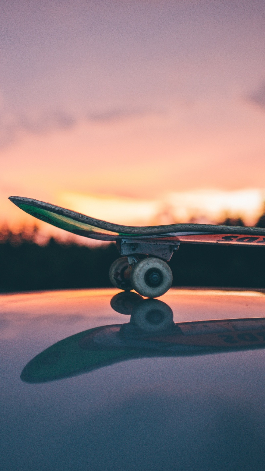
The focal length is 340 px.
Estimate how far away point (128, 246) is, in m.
0.429
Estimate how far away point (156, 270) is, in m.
0.403
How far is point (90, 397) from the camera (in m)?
0.175
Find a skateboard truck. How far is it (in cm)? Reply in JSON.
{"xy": [144, 268], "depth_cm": 39.9}
